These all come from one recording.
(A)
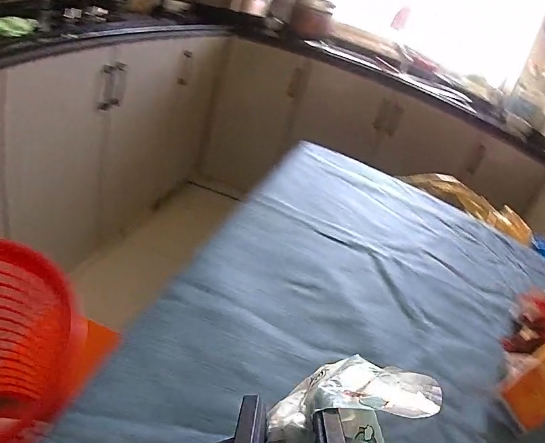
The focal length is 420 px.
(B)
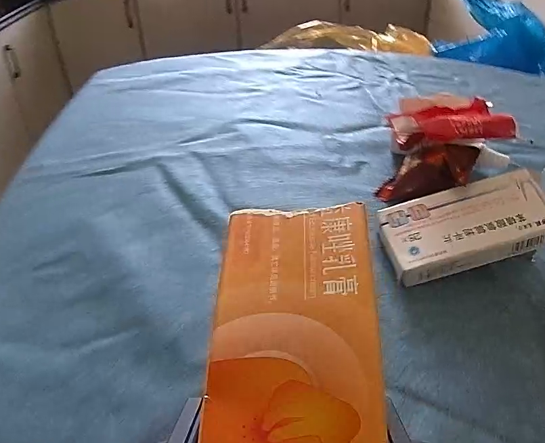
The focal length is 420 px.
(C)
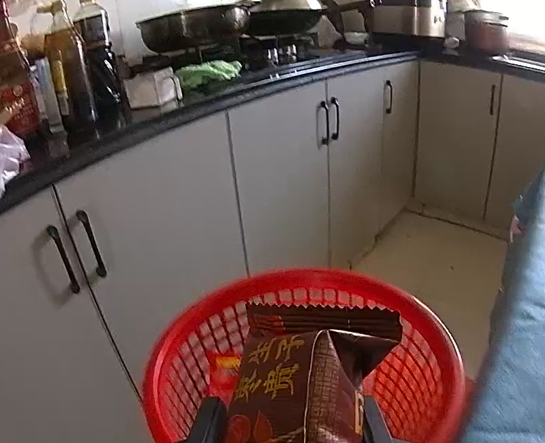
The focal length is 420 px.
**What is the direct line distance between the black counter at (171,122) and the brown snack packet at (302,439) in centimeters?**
70.4

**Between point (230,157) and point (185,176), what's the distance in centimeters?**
12.6

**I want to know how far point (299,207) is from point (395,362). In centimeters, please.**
85.7

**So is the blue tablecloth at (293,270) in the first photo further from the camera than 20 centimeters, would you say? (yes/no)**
Yes.

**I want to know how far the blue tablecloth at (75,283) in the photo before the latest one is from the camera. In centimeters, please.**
23.3

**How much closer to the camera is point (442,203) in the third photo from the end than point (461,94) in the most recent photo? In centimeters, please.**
90.3

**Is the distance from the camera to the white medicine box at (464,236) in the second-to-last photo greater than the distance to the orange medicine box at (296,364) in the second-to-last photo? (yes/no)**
Yes.

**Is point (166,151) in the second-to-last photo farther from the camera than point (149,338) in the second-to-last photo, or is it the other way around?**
point (166,151) in the second-to-last photo

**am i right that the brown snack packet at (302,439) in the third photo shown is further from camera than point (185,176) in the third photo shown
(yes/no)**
No.

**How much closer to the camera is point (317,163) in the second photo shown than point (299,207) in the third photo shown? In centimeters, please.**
83.2

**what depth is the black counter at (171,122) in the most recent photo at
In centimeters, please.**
72.2

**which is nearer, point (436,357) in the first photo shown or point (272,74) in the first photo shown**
point (436,357) in the first photo shown

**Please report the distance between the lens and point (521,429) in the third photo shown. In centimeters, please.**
18.8

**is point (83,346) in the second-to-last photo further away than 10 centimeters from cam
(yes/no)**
Yes.

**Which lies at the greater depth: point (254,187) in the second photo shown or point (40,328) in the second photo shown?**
point (254,187) in the second photo shown

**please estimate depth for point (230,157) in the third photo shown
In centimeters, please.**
87.8

